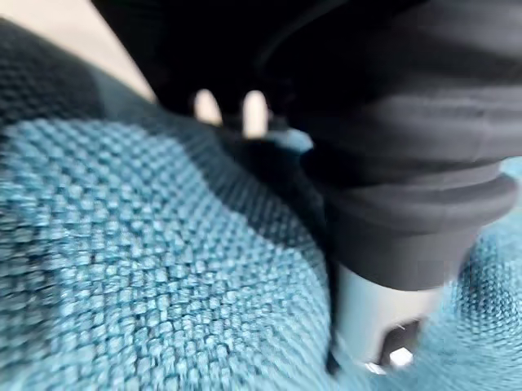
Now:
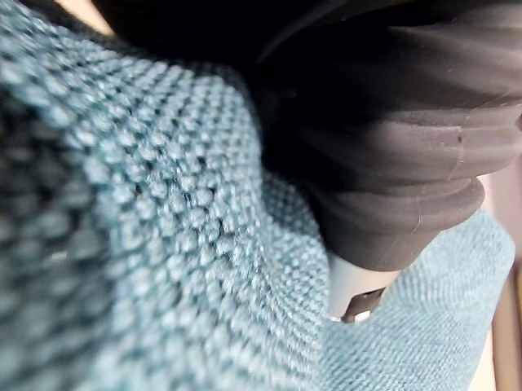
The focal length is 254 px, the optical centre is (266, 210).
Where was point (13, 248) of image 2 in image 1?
on the gripper
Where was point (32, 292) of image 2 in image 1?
on the gripper
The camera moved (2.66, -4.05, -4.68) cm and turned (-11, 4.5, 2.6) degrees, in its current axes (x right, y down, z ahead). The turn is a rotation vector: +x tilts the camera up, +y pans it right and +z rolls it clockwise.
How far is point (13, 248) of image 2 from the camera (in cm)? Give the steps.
Match in image 1: it moves with the camera, so can't triangulate
Estimated depth ≈ 3.1 cm
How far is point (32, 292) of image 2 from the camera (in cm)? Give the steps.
Match in image 1: it moves with the camera, so can't triangulate
Estimated depth ≈ 2.9 cm
